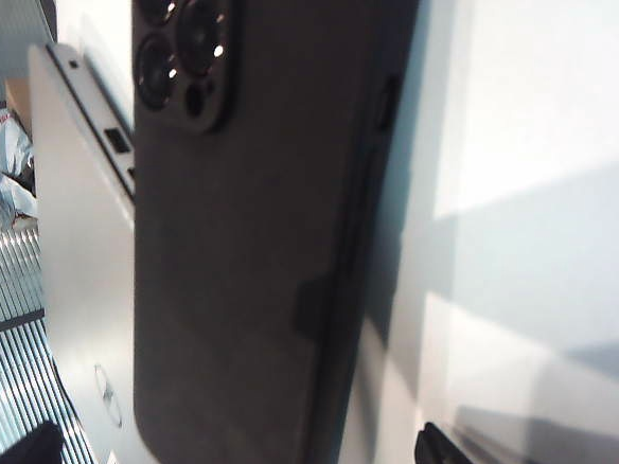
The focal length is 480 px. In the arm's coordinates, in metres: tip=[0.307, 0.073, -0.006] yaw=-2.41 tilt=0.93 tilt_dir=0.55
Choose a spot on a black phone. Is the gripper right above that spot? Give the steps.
Black phone: pixel (266, 97)
Spot straight below the gripper: (324, 397)
Error right in the picture ≈ -0.023 m
Error up in the picture ≈ 0.062 m
Picture right, in the arm's axes = (cos(yaw), sin(yaw)) = (cos(-2.41), sin(-2.41)) = (-0.744, -0.668)
Picture up, in the arm's axes = (-sin(yaw), cos(yaw)) = (0.668, -0.744)
Move = error right × picture right + error up × picture up = -0.023 × (-0.744, -0.668) + 0.062 × (0.668, -0.744) = (0.059, -0.031) m
Target = tip + move = (0.307, 0.073) + (0.059, -0.031) = (0.366, 0.042) m
Distance to move = √(0.059² + (-0.031)²) = 0.067 m
Lined up (within 0.02 m)? 0.067 ≥ 0.02, so no
